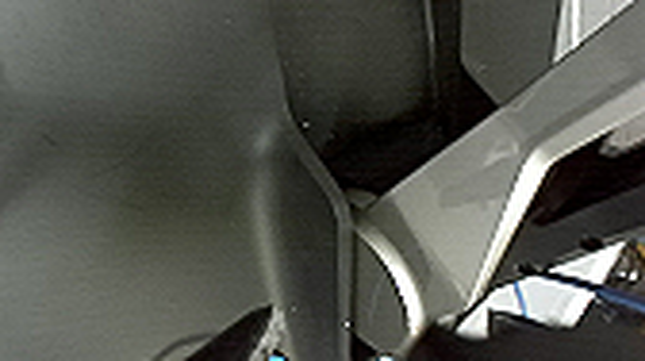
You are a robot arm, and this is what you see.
the surface at (270, 71) camera distance:
195 mm
viewer distance to the surface at (270, 94):
198 mm
depth at the surface at (616, 266):
856 mm
the surface at (78, 309) distance from lens:
164 mm
the surface at (309, 113) range from camera:
251 mm
farther from camera (the surface at (74, 282) vs the surface at (228, 255)):
The surface at (228, 255)
estimated 3D distance, the surface at (78, 309) to the surface at (74, 282):
14 mm
